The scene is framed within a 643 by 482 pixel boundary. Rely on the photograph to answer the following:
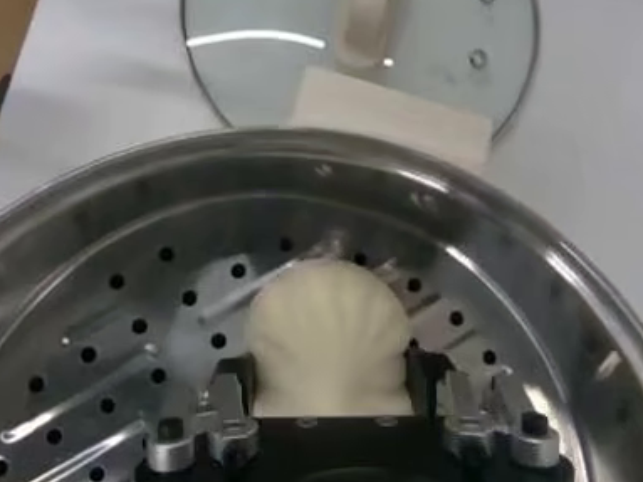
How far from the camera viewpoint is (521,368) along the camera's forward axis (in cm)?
24.8

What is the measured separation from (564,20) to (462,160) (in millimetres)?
310

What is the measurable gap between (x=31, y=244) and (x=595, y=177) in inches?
15.44

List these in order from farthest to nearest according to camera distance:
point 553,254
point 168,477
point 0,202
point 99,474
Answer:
point 0,202
point 99,474
point 553,254
point 168,477

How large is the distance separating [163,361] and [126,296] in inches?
1.32

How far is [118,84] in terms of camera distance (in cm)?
41.9

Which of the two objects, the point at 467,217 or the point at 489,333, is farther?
the point at 489,333

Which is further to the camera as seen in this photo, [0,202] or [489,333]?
[0,202]

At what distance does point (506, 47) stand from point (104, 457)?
1.305 feet

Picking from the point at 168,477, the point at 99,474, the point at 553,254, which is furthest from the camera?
the point at 99,474

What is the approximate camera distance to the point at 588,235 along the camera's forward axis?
1.369 feet

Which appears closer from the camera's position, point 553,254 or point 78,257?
point 553,254

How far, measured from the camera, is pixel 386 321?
0.242 m

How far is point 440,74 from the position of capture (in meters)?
0.429

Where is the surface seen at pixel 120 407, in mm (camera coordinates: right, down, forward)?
(-88, 72, 239)

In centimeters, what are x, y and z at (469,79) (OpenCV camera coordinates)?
(11.4, -12.5, 43.0)

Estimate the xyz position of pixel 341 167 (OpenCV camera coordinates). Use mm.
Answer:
(7, -27, 204)

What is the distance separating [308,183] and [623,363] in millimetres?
134

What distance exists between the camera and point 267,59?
42.8 centimetres

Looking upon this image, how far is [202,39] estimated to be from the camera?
1.403 feet

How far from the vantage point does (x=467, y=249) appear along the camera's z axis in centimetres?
23.7

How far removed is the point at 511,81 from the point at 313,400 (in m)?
0.316

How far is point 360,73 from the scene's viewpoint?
428 millimetres
